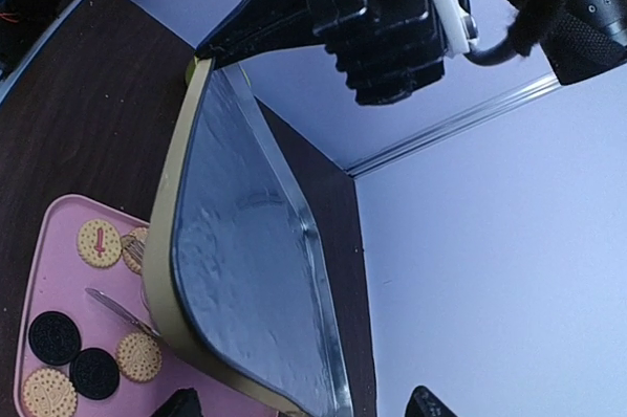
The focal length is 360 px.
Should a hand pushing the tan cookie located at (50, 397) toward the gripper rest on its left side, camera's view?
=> Yes.
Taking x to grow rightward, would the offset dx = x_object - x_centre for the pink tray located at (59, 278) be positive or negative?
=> Negative.
